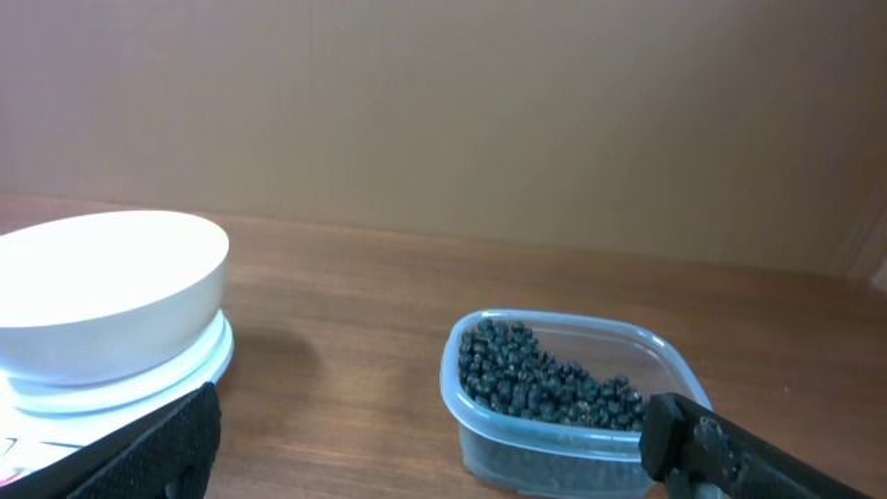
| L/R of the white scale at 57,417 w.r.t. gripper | left |
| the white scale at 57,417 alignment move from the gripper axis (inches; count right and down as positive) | [-9.5, 5.6] |
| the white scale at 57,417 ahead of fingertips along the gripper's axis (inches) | 5.4 |
